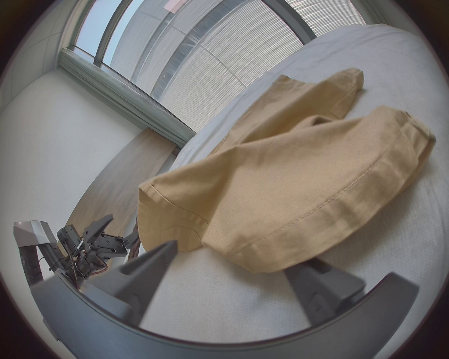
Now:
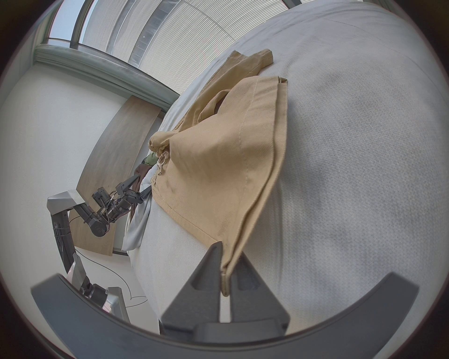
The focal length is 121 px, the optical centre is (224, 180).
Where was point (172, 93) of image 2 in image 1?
[189, 130]
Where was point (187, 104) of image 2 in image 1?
[211, 141]
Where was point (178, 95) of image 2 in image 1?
[195, 133]
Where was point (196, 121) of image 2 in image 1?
[254, 165]
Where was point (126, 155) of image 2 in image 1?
[132, 189]
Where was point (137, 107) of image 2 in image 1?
[152, 140]
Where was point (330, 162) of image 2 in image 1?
out of view
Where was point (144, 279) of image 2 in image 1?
out of view
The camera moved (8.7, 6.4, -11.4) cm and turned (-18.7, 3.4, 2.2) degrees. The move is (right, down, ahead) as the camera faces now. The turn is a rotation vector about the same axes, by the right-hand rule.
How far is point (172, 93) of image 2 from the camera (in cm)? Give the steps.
In image 1: (189, 130)
Lens distortion: too large to triangulate
Estimated depth: about 104.6 cm
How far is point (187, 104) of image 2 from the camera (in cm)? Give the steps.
In image 1: (211, 141)
Lens distortion: too large to triangulate
Estimated depth: about 50.9 cm
